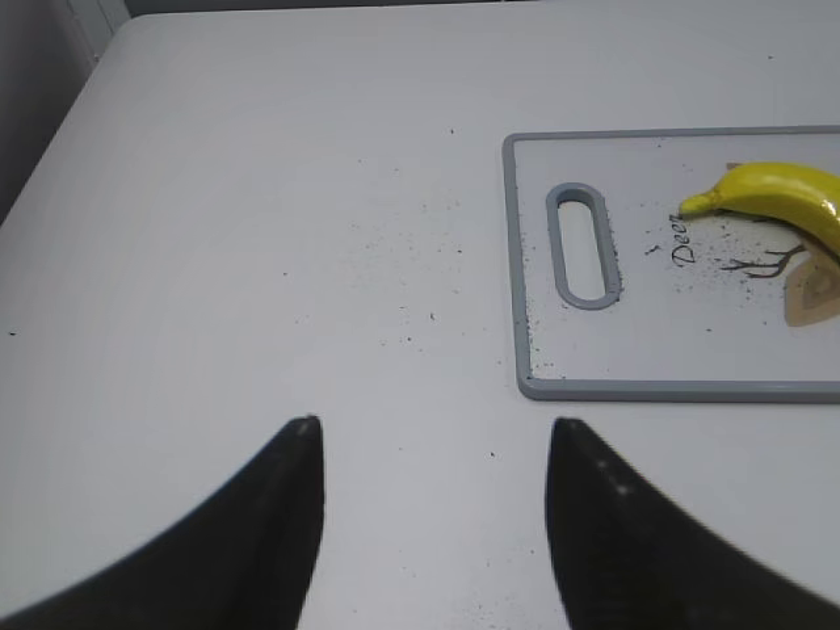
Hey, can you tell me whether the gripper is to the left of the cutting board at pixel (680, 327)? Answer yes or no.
Yes.

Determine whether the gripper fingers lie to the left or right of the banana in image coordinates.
Left.

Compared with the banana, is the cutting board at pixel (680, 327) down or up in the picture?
Down.

